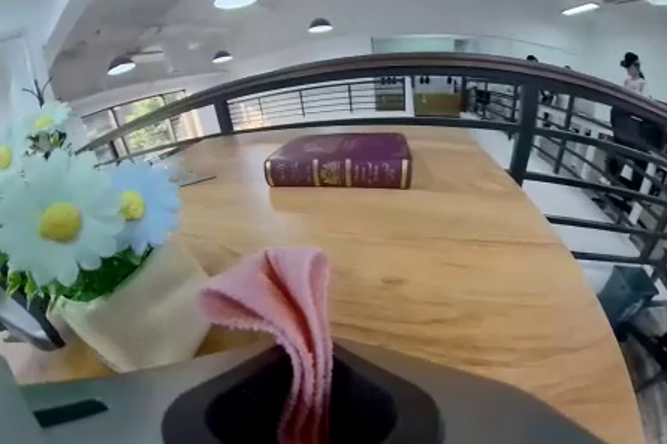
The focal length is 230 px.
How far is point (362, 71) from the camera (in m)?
0.666
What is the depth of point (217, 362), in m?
0.074
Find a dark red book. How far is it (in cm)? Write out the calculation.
Location: (338, 162)
Edges: (265, 160), (412, 160)
Apparent size = 412 - 265 = 147 px
Real size ~ 21.7 cm
Distance from the camera = focal length * real size / apparent size = 230 * 21.7 / 147 = 34.0 cm
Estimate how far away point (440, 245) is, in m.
0.203
